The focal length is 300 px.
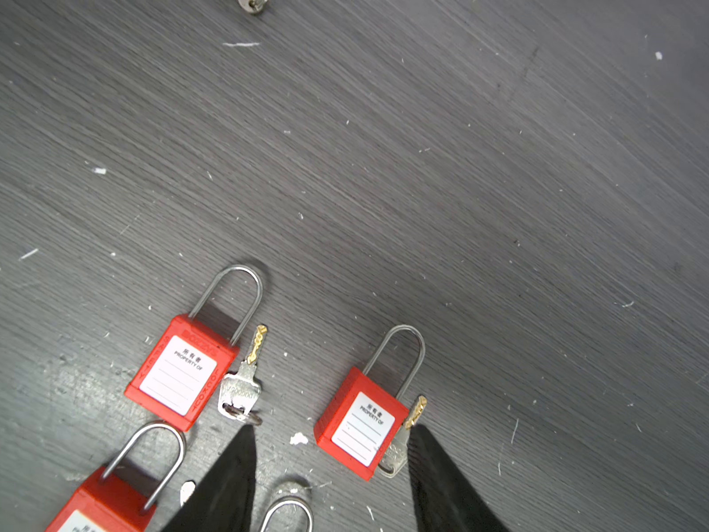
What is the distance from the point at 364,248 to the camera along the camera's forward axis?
0.20m

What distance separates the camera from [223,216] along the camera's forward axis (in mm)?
183

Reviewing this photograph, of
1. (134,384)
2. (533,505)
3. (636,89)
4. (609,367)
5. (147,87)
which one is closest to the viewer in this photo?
(134,384)

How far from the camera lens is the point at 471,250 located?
0.22 meters

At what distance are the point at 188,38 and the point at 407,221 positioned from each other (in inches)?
7.17

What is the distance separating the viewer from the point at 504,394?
22.1 centimetres

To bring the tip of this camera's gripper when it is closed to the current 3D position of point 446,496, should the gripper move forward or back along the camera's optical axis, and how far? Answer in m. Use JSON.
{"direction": "back", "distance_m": 0.027}

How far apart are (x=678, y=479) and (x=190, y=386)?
14.63 inches

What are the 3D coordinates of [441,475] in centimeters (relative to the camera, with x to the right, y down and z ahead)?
(2.1, 4.7, 7.2)

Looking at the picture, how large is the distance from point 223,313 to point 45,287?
9.8 centimetres

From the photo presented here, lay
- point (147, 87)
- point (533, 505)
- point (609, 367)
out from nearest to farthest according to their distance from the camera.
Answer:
1. point (147, 87)
2. point (533, 505)
3. point (609, 367)

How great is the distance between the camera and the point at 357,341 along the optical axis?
0.20 metres

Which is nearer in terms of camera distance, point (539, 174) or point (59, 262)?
point (59, 262)

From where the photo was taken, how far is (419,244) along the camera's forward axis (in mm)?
215

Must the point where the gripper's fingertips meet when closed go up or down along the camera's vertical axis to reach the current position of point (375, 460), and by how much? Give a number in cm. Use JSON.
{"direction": "down", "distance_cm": 5.5}

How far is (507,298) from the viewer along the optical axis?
22.8 centimetres

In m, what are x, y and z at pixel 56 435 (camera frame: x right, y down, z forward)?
(-0.164, 0.088, 0.153)

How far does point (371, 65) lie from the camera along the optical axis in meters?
0.22

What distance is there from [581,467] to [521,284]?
13.4cm

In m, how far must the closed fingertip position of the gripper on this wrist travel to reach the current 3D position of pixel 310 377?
0.10

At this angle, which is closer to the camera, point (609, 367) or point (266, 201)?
point (266, 201)

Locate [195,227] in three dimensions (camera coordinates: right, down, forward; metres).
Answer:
(-0.099, -0.022, 0.179)

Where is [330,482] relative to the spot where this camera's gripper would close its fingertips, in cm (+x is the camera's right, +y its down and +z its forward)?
(-0.8, 7.7, 9.3)

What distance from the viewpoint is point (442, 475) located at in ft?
0.24

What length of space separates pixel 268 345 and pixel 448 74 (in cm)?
22.6

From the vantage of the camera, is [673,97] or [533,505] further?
[673,97]

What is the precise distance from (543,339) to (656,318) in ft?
0.36
